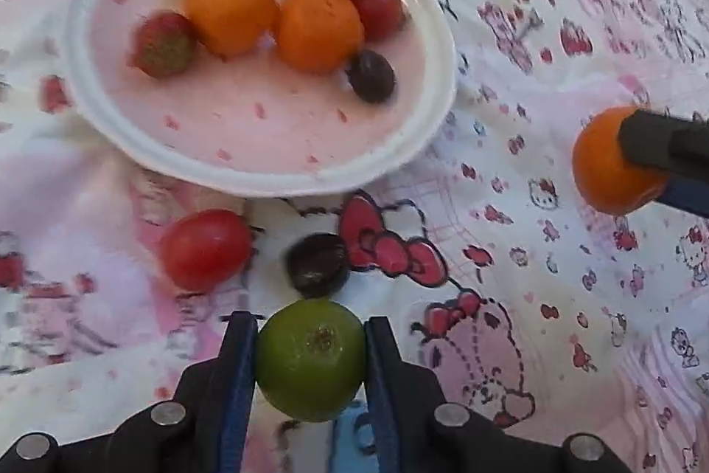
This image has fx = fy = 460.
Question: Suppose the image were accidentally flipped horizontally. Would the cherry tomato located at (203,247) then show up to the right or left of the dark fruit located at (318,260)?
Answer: Right.

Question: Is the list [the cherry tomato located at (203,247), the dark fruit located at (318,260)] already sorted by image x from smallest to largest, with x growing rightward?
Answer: Yes.

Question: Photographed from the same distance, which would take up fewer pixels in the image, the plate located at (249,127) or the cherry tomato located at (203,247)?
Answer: The cherry tomato.

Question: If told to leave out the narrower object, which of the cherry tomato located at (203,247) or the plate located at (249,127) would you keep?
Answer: The plate.

